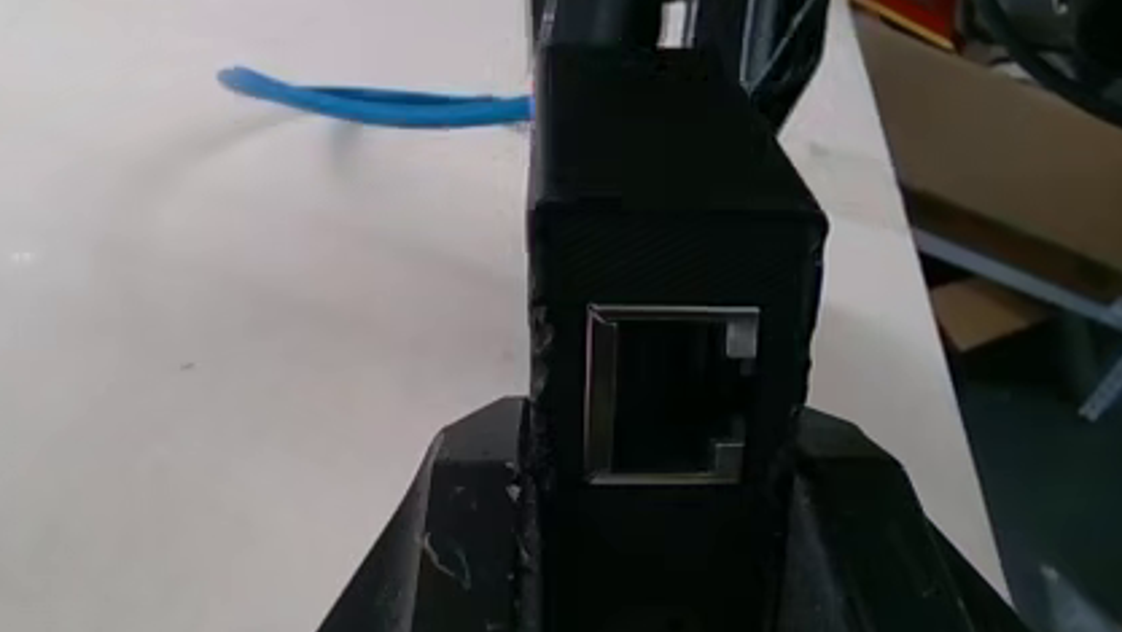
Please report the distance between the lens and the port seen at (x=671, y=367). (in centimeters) 7.6 cm
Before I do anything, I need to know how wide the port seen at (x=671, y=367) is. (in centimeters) 1.2 cm
